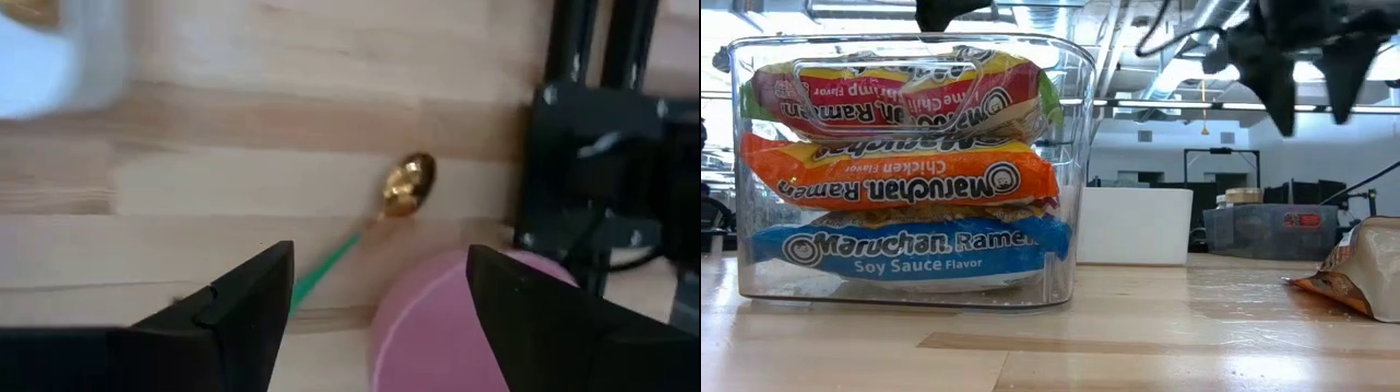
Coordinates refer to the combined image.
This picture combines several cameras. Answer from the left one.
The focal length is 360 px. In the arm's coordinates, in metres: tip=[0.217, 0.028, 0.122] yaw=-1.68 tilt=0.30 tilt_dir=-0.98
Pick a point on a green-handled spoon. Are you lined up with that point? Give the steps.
Green-handled spoon: pixel (407, 183)
Spot straight below the gripper: (319, 190)
Offset right in the image ≈ 0.064 m
Offset up in the image ≈ 0.004 m
Image right, in the arm's axes = (cos(yaw), sin(yaw)) = (cos(-1.68), sin(-1.68)) = (-0.109, -0.994)
Image up, in the arm's axes = (-sin(yaw), cos(yaw)) = (0.994, -0.109)
Move = offset right × image right + offset up × image up = 0.064 × (-0.109, -0.994) + 0.004 × (0.994, -0.109) = (-0.003, -0.064) m
Target = tip + move = (0.217, 0.028) + (-0.003, -0.064) = (0.214, -0.036) m
Length of the move = √((-0.003)² + (-0.064)²) = 0.064 m
Lined up (within 0.02 m)? 0.064 ≥ 0.02, so no
